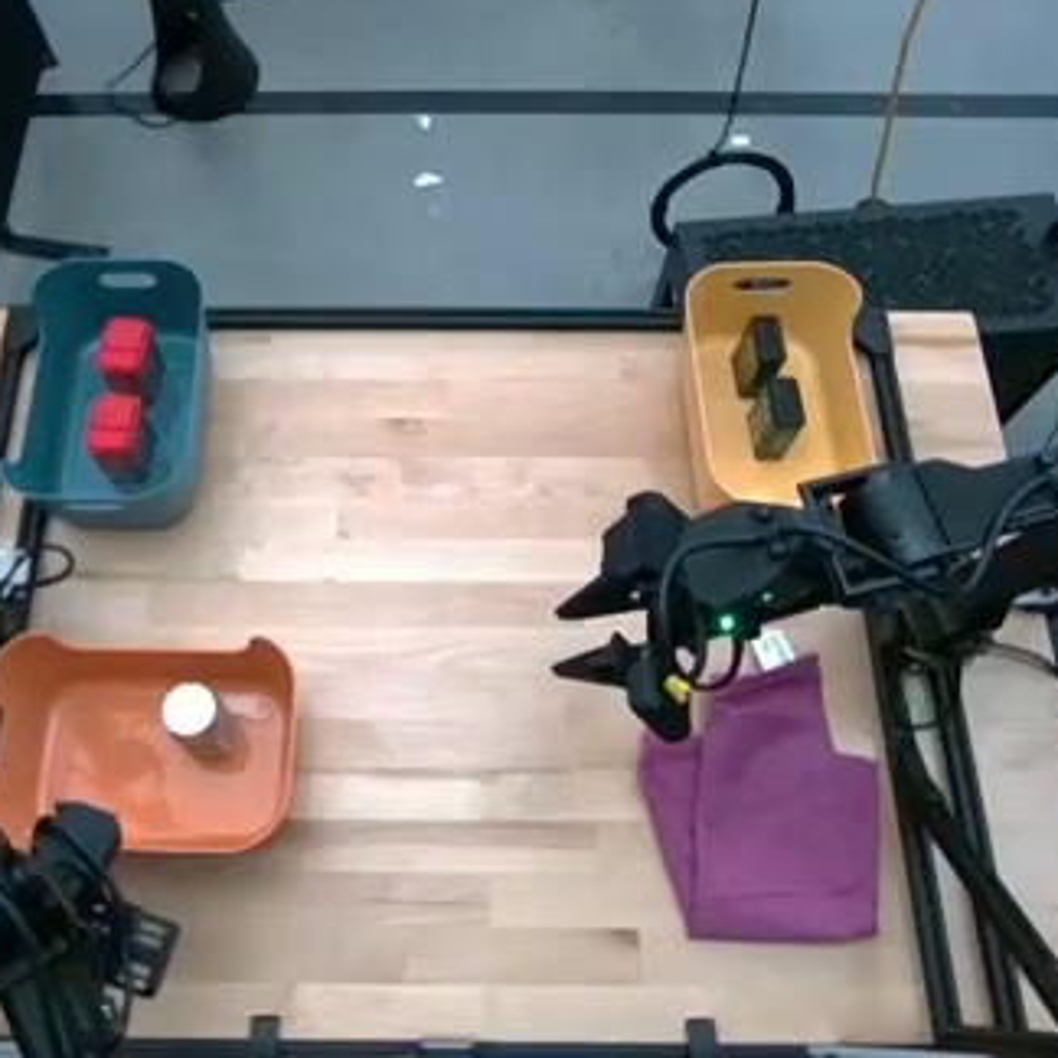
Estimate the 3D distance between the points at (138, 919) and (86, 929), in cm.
3.8
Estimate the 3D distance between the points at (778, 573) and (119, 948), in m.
0.545
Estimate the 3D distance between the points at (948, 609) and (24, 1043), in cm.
76.6
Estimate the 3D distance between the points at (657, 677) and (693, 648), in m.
0.068
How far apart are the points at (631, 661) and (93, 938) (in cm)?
45.1
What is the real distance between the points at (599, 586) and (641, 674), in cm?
11.1
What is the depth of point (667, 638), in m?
0.701
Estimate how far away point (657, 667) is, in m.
0.664
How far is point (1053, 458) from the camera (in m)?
0.637
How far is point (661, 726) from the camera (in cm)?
66.4
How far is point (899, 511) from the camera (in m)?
0.621
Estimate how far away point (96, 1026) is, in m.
0.650
